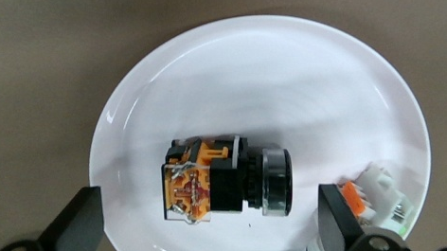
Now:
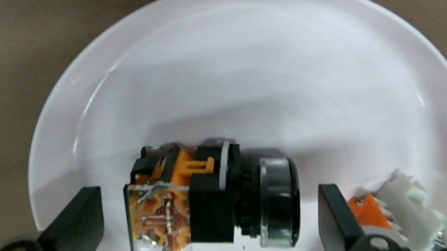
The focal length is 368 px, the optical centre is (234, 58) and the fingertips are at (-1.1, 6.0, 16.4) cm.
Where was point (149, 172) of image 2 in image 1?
[179, 157]
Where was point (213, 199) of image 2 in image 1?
[227, 176]
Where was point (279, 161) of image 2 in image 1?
[277, 151]
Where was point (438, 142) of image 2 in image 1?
[401, 141]
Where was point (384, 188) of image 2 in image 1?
[361, 177]
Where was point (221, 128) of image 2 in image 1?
[233, 125]
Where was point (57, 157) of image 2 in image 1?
[109, 147]
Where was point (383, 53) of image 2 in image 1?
[357, 71]
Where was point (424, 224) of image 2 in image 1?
[388, 199]
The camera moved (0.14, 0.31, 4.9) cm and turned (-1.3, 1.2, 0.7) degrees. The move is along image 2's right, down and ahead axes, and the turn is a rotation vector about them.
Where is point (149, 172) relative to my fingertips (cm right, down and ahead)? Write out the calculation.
In image 1: (179, 157)
Lens distortion: small
With the camera's turn undone = (179, 157) rotated by (1.3, -1.2, -0.7) degrees = (173, 149)
Parallax in x = 173 − 149 = 24 px
Pixels from centre = 173 − 234 = -61 px
Depth = (focal length × move right − pixels from centre × move ahead) / parallax = (368 × 0.14 − (-61) × 4.9) / 24 = (51.52 − (-298.9)) / 24 = 350.42 / 24 = 14.6 cm
Right of the camera = (x − centre x) × depth / focal length = (149 − 234) × 14.6 / 368 = -3.4 cm
Down from the camera = (y − centre y) × depth / focal length = (172 − 58) × 14.6 / 368 = 4.5 cm
Offset = (right, down, depth) − fingertips = (-3.4, 4.5, 14.6) − (-1.1, 6.0, 16.4) = (-2.3, -1.5, -1.8) cm
Between the fingers? maybe
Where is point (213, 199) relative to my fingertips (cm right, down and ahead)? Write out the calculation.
In image 1: (227, 176)
Lens distortion: small
With the camera's turn undone = (227, 176) rotated by (1.3, -1.2, -0.7) degrees = (221, 167)
Parallax in y = 167 − 199 = -32 px
Pixels from centre = 167 − 58 = 109 px
Depth = (focal length × move down − pixels from centre × move ahead) / parallax = (368 × 0.31 − 109 × 4.9) / (-32) = (114.08 − 534.1) / (-32) = -420.02 / (-32) = 13.1 cm
Right of the camera = (x − centre x) × depth / focal length = (213 − 234) × 13.1 / 368 = -0.7 cm
Down from the camera = (y − centre y) × depth / focal length = (199 − 58) × 13.1 / 368 = 5.0 cm
Offset = (right, down, depth) − fingertips = (-0.7, 5.0, 13.1) − (-1.1, 6.0, 16.4) = (0.4, -1.0, -3.3) cm
Between the fingers? maybe
